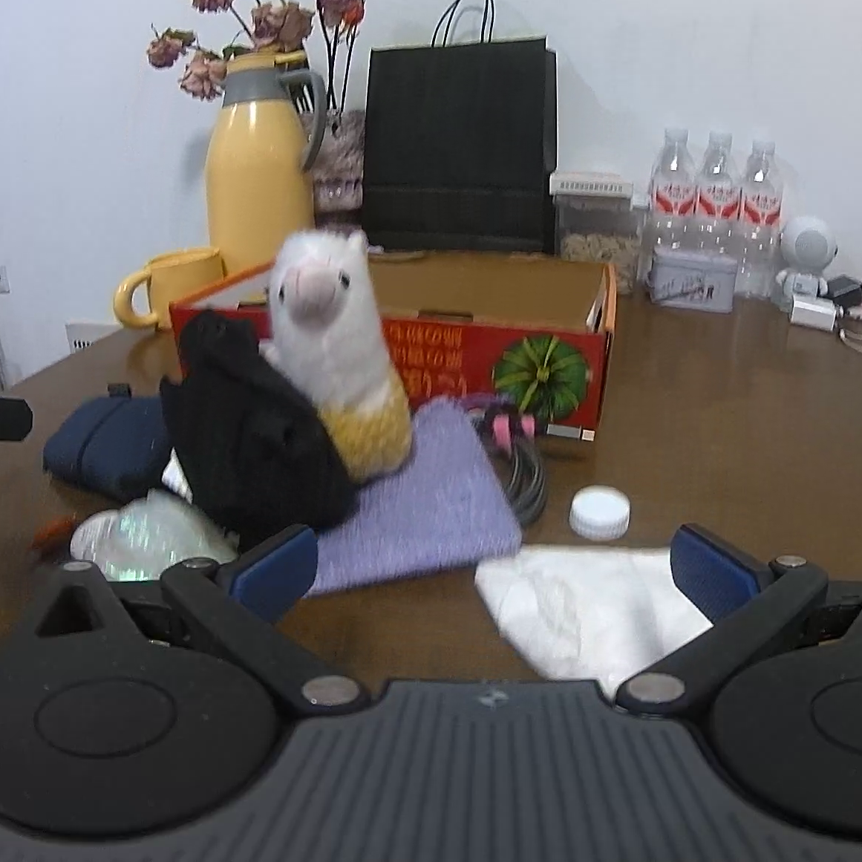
Operator: Could you tell me the width of the larger white threaded cap @ (598,514) (cm)?
Robot: Just about 3 centimeters.
Operator: Whats the length of the white plush toy @ (330,347)
Report lengths in cm.
Robot: Maybe 12 centimeters.
Operator: Determine whether the white plush toy @ (330,347) is narrower than 7.3 centimeters.
Robot: yes
Operator: In this picture, how far from the camera is the white cloth @ (581,612) (cm)?
Robot: 19 centimeters from the camera.
